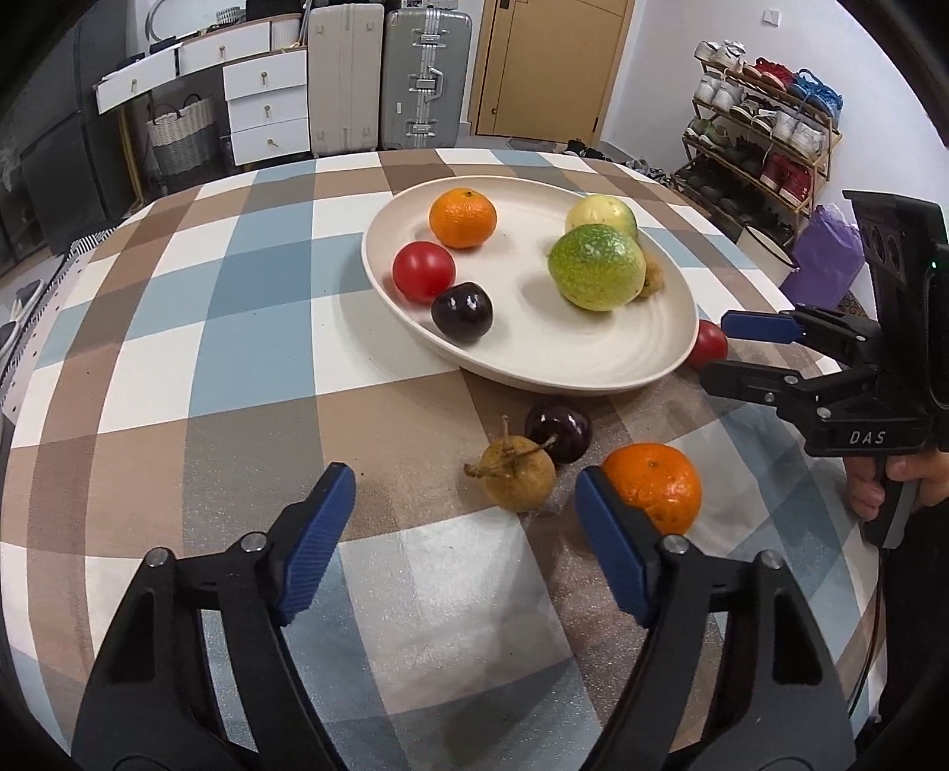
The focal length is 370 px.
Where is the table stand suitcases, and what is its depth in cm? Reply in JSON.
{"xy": [424, 77], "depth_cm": 119.2}
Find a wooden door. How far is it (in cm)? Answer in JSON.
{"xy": [552, 66], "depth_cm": 166.0}
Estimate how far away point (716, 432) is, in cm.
18.9
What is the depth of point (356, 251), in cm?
24.3
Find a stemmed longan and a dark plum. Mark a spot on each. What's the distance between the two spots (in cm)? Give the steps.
Stemmed longan: at (515, 478), depth ≈ 13.3 cm
Dark plum: at (558, 432), depth ≈ 15.2 cm
Difference across the image ≈ 2.6 cm
Depth difference = 15.2 - 13.3 = 1.9 cm
Distance = √(difference across the image² + depth difference²) = √(2.6² + 1.9²) = 3.2 cm
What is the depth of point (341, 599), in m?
0.115
